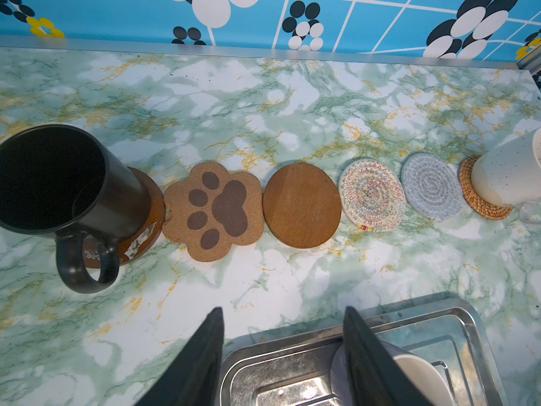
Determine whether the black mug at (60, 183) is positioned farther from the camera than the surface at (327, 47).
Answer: no
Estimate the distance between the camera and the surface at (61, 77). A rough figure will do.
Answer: 31 centimeters
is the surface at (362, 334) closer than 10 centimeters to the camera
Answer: yes
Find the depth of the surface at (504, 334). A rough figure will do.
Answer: 31 centimeters
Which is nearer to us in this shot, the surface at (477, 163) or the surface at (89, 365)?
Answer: the surface at (89, 365)
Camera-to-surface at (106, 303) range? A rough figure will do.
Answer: 26 centimeters
